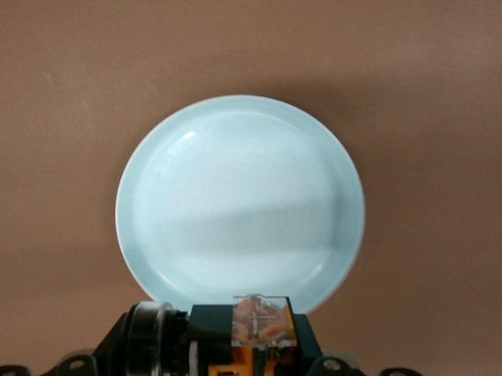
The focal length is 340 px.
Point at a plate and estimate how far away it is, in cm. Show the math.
Location: (241, 198)
Opposite edges: (117, 200), (363, 205)
Size in the image = √((363 - 117)² + (205 - 200)²) = 246 px
True size ≈ 18.1 cm
Distance from the camera = focal length × true size / size in the image = 340 × 18.1 / 246 = 25.0 cm
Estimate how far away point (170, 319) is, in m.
0.13
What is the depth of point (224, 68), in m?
0.24
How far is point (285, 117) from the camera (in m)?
0.24
